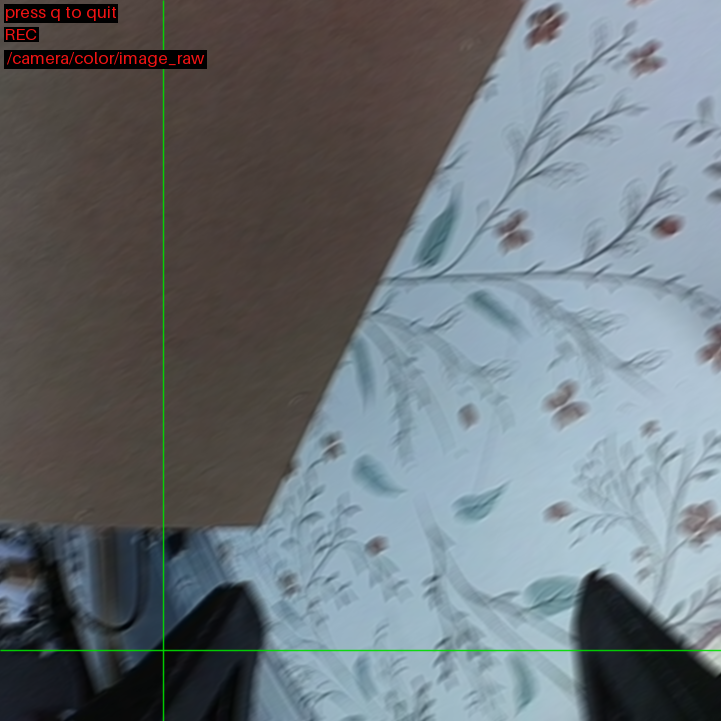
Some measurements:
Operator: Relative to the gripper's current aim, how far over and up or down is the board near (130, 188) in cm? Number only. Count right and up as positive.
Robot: (-9.1, 6.1)
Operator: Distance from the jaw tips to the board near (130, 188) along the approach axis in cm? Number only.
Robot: 10.2
